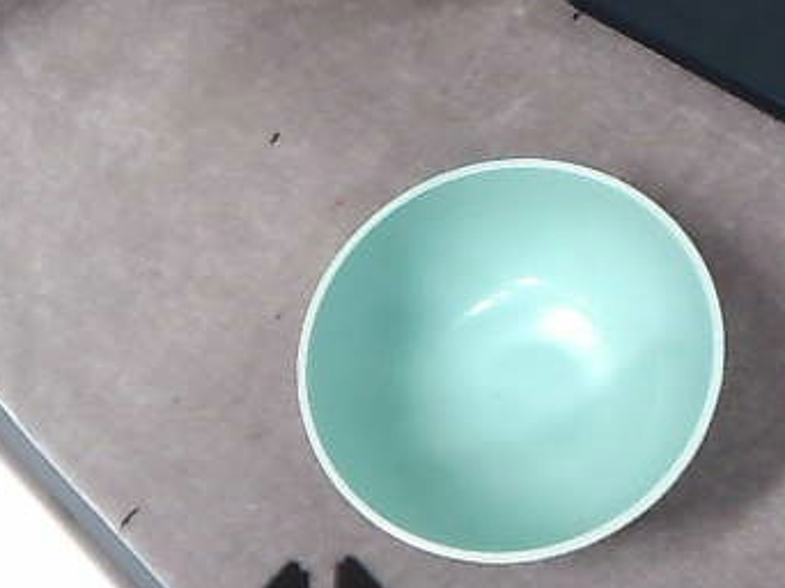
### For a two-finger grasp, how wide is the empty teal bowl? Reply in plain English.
About 117 mm, judging by the image.

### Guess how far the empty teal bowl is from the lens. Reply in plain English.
Maybe 346 mm.

